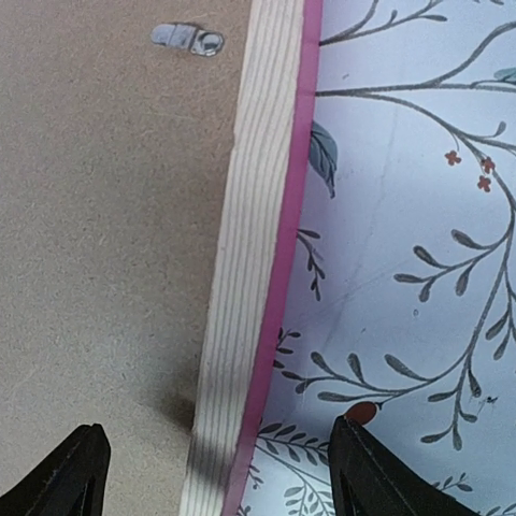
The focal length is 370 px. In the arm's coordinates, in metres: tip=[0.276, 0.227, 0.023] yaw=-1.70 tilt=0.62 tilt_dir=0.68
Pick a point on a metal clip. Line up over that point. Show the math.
Metal clip: at (184, 37)
Going straight down, the gripper lands at: (231, 428)
Error right in the picture ≈ -0.015 m
Error up in the picture ≈ 0.125 m
Picture right, in the arm's axes = (cos(yaw), sin(yaw)) = (cos(-1.70), sin(-1.70)) = (-0.129, -0.992)
Picture up, in the arm's axes = (-sin(yaw), cos(yaw)) = (0.992, -0.129)
Move = error right × picture right + error up × picture up = -0.015 × (-0.129, -0.992) + 0.125 × (0.992, -0.129) = (0.126, -0.001) m
Target = tip + move = (0.276, 0.227) + (0.126, -0.001) = (0.402, 0.226) m
Length of the move = √(0.126² + (-0.001)²) = 0.126 m
Lined up to begin with (within 0.02 m)? 0.126 ≥ 0.02, so no
